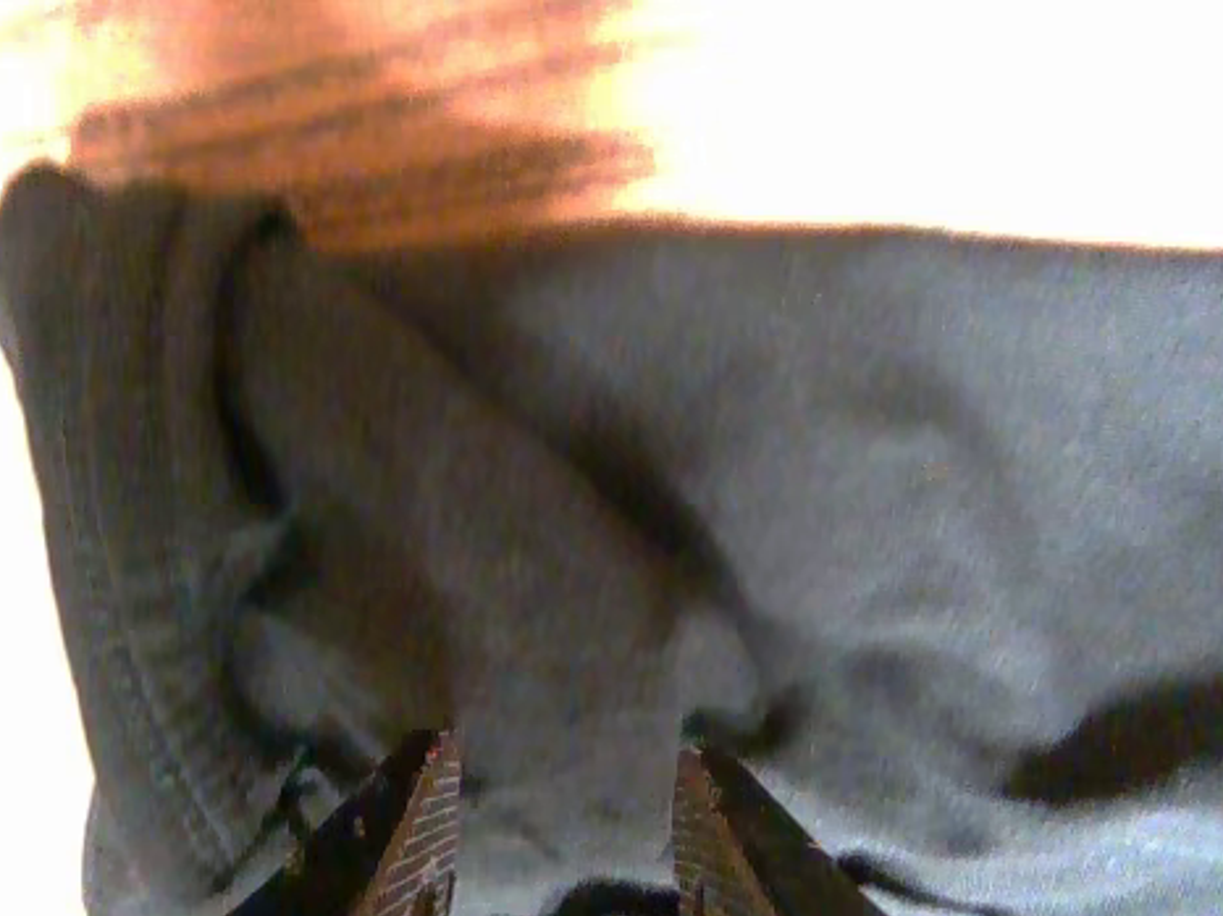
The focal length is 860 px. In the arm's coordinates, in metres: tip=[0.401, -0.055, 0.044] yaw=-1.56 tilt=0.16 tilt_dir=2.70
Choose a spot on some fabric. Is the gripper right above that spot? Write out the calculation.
Fabric: at (917, 507)
Going straight down, the gripper lands at: (583, 569)
Offset right in the image ≈ 0.047 m
Offset up in the image ≈ 0.008 m
Image right, in the arm's axes = (cos(yaw), sin(yaw)) = (cos(-1.56), sin(-1.56)) = (0.011, -1.000)
Image up, in the arm's axes = (-sin(yaw), cos(yaw)) = (1.000, 0.011)
Move = offset right × image right + offset up × image up = 0.047 × (0.011, -1.000) + 0.008 × (1.000, 0.011) = (0.009, -0.047) m
New position = tip + move = (0.401, -0.055) + (0.009, -0.047) = (0.410, -0.102) m
Length of the move = √(0.009² + (-0.047)²) = 0.048 m
Lined up (within 0.02 m)? 0.048 ≥ 0.02, so no
